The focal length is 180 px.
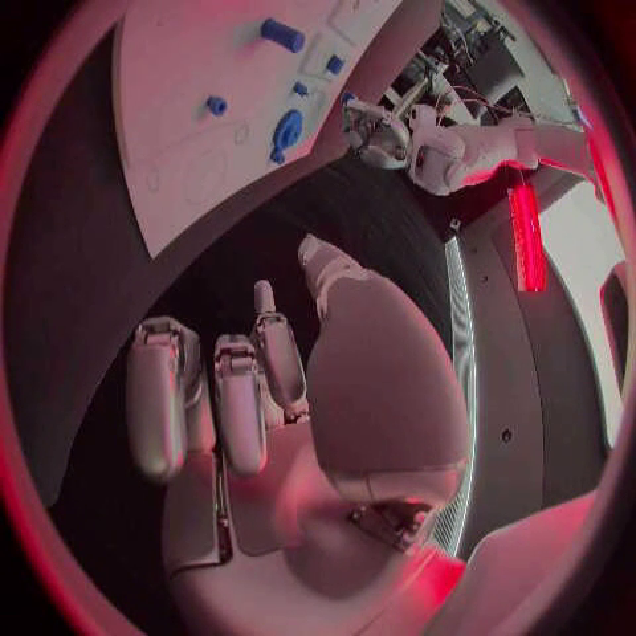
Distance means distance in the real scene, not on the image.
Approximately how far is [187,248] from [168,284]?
0.06 m

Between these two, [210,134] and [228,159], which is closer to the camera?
[210,134]

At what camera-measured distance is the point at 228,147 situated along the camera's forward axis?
162 millimetres

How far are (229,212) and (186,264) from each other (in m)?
0.11

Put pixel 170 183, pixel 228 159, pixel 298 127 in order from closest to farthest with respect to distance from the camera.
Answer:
1. pixel 170 183
2. pixel 228 159
3. pixel 298 127

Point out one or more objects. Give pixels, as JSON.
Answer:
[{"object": "board", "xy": [172, 147]}]

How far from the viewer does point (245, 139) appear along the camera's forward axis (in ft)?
0.58

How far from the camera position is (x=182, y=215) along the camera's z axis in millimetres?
168

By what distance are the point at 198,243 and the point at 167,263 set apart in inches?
2.41

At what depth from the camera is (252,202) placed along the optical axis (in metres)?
0.33

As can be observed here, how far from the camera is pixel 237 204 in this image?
0.29 meters

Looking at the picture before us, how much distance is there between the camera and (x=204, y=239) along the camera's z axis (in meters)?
0.26

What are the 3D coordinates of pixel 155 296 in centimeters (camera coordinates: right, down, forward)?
(-24.0, -2.6, 20.9)

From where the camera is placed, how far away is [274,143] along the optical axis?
0.748 feet

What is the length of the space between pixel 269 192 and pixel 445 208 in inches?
120.18

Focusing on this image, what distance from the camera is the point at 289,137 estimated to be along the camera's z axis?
225 millimetres

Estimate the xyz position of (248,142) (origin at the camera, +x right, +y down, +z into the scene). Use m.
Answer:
(-0.085, -0.186, 0.184)

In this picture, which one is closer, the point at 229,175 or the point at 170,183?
the point at 170,183
